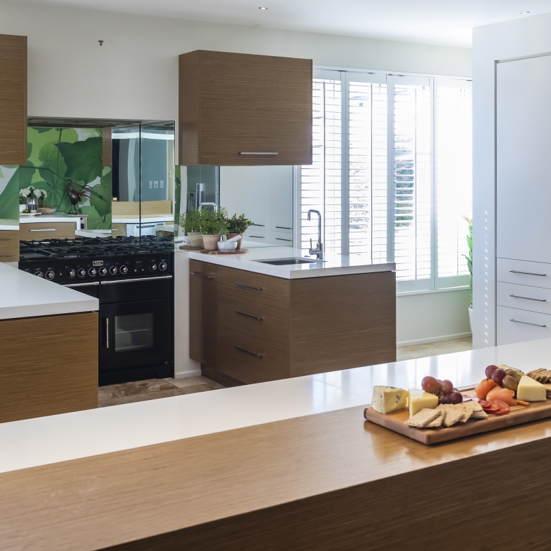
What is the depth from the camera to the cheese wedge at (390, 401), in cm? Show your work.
Opposite edges: (371, 399), (408, 399)
Real span across the line of sight ≈ 7.9 cm
Span in pixels = 408 − 371 = 37 px
Focal length ≈ 750 px
Depth = focal length × real span / span in pixels = 750 × 7.9 / 37 = 160.1 cm
